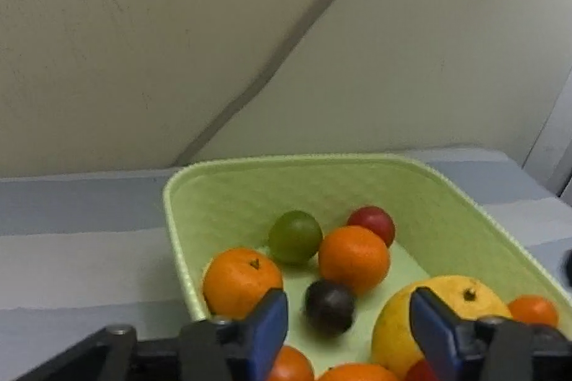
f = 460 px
1. Can you see whether the basket at (493,228) or the dark fruit at (329,308) is farther from the camera?
The basket
2. Give the 3D distance separating the basket at (493,228) and the dark fruit at (329,308).
10.7 cm
3. Set the gripper width for the dark fruit at (329,308): how wide is it?
2.6 cm
